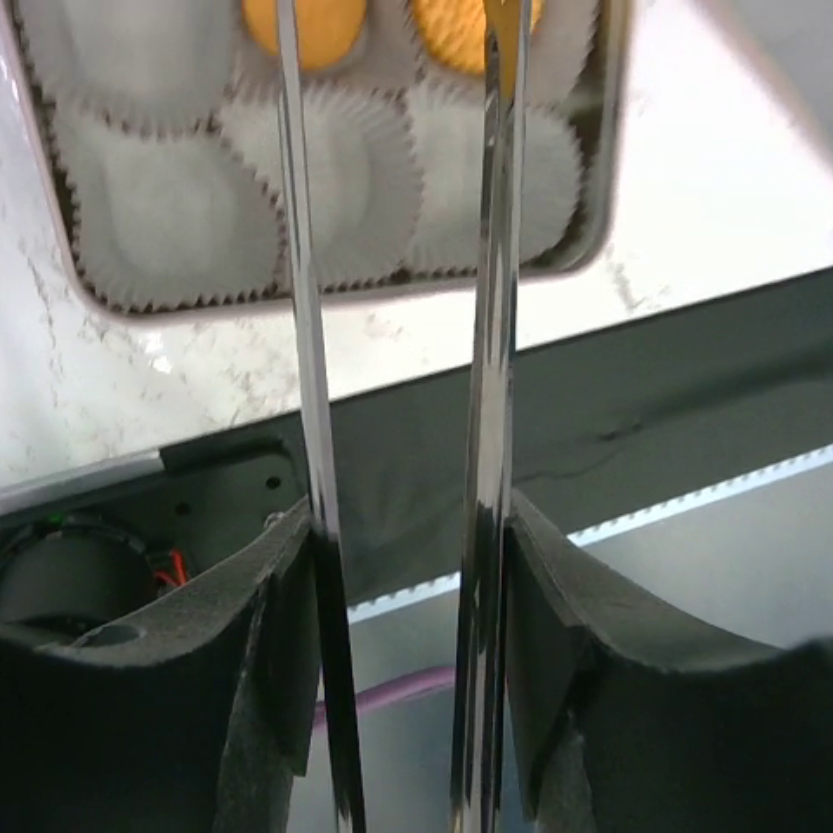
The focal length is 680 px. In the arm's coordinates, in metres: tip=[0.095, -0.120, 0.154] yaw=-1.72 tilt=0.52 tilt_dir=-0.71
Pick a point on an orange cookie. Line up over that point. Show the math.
Orange cookie: pixel (332, 30)
Spot straight below the gripper: (308, 311)
Error right in the image ~ 0.013 m
Error up in the image ~ 0.101 m
Image right, in the arm's axes = (cos(yaw), sin(yaw)) = (cos(-1.72), sin(-1.72)) = (-0.149, -0.989)
Image up, in the arm's axes = (-sin(yaw), cos(yaw)) = (0.989, -0.149)
Move = error right * image right + error up * image up = 0.013 * (-0.149, -0.989) + 0.101 * (0.989, -0.149) = (0.098, -0.028) m
Goal = tip + move = (0.095, -0.120) + (0.098, -0.028) = (0.193, -0.148) m
Length of the move = sqrt(0.098**2 + (-0.028)**2) = 0.102 m
Lined up already (within 0.02 m)? 0.102 >= 0.02, so no
